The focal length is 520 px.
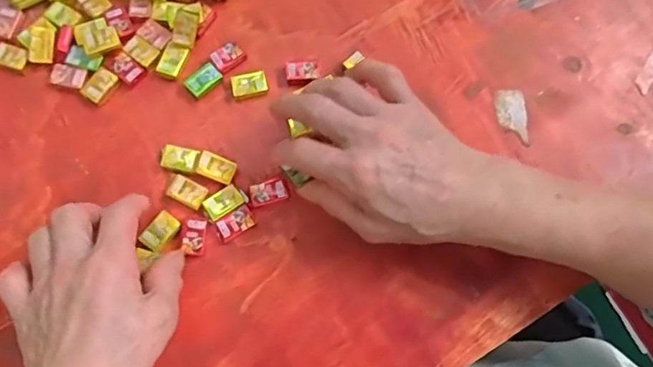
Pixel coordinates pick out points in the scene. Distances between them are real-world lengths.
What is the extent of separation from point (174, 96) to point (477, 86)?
230 millimetres

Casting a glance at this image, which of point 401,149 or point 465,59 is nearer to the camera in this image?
point 401,149

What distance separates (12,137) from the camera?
0.373 m

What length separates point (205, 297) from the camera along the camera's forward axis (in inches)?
13.65

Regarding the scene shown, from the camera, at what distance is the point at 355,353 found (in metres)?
0.341

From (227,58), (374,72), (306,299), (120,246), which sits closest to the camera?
(120,246)

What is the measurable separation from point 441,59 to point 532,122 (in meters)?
0.084

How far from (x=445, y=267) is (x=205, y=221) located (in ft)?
0.554

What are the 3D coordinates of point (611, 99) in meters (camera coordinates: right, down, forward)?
(0.218, -0.064, 0.395)

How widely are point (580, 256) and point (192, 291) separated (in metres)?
0.244

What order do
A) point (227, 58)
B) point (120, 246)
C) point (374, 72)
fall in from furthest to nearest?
point (227, 58)
point (374, 72)
point (120, 246)

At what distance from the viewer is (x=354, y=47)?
0.401 metres

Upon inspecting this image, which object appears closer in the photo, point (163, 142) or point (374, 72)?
point (374, 72)

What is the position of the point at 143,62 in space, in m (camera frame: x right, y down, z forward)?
(-0.137, -0.091, 0.386)

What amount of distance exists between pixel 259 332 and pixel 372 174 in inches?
5.39

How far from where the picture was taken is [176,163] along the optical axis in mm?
364

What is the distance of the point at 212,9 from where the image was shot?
1.315 ft

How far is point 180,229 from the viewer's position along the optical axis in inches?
13.97

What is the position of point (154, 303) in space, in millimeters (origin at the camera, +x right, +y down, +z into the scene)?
(-95, 67, 285)

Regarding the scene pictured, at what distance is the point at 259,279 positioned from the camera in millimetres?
352

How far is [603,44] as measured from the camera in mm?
407

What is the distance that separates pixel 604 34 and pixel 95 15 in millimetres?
399

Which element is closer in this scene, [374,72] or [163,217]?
[374,72]
